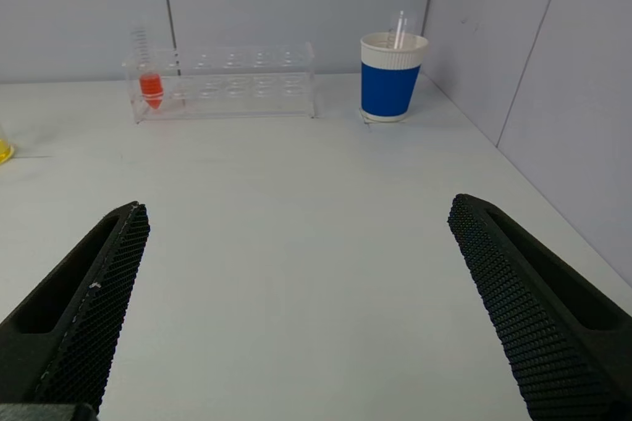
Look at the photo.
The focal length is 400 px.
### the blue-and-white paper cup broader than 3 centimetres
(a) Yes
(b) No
(a)

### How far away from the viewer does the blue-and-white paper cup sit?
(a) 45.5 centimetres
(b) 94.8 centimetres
(a)

